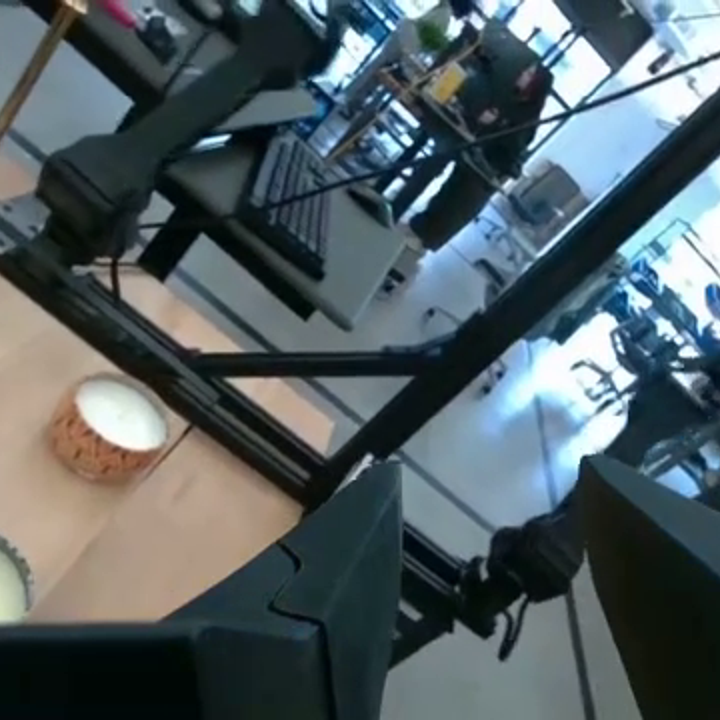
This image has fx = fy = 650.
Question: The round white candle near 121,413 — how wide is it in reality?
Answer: 2.2 in

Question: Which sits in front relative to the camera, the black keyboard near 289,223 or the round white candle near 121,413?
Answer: The round white candle

